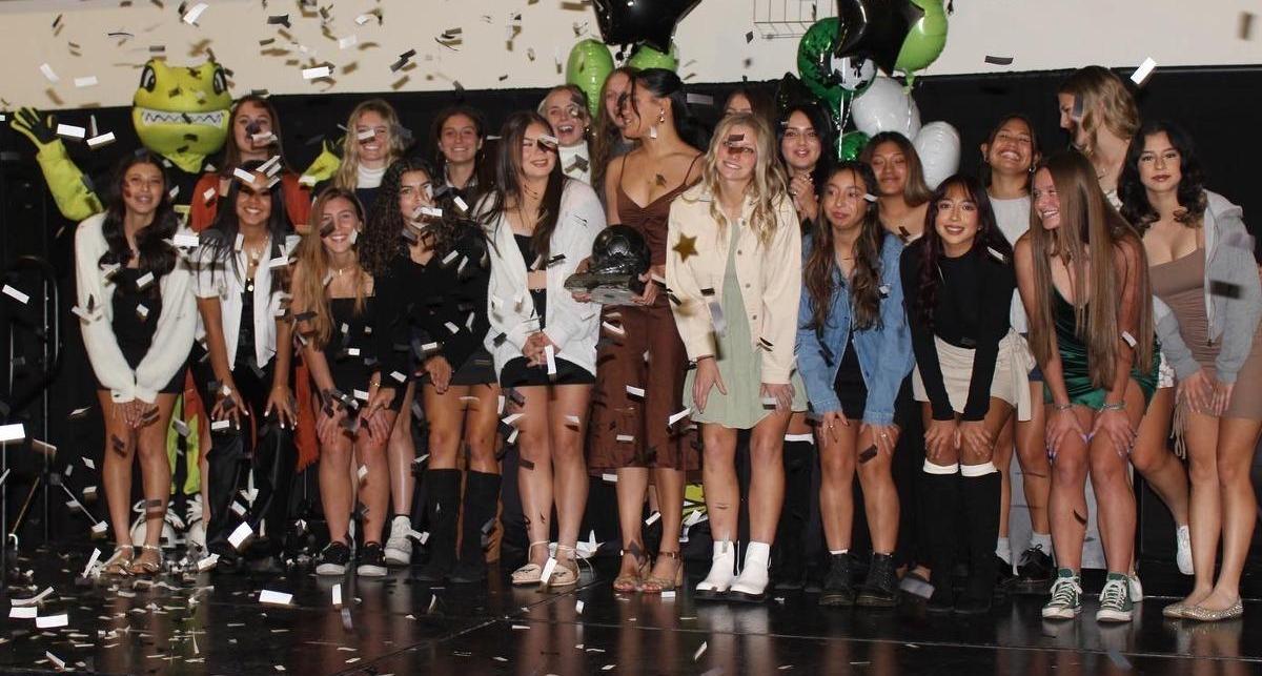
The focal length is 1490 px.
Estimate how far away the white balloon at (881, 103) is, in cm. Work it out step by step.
Opposite edges: (850, 111), (919, 111)
True span ≈ 26.2 cm
Span in the image = 919 - 850 = 69 px
Distance from the camera = focal length · true span / span in the image = 1490 · 26.2 / 69 = 565.8 cm
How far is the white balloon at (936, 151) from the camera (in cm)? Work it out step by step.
Opposite edges: (933, 121), (933, 190)
True span ≈ 25.3 cm
Span in the image = 190 - 121 = 69 px
Distance from the camera = focal length · true span / span in the image = 1490 · 25.3 / 69 = 546.3 cm
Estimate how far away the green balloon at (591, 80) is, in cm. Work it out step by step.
Opposite edges: (587, 38), (594, 116)
True span ≈ 31.5 cm
Span in the image = √((594 - 587)² + (116 - 38)²) = 78 px
Distance from the camera = focal length · true span / span in the image = 1490 · 31.5 / 78 = 601.7 cm
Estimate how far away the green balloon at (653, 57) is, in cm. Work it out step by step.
Opposite edges: (629, 58), (678, 58)
True span ≈ 19.7 cm
Span in the image = 678 - 629 = 49 px
Distance from the camera = focal length · true span / span in the image = 1490 · 19.7 / 49 = 599.0 cm
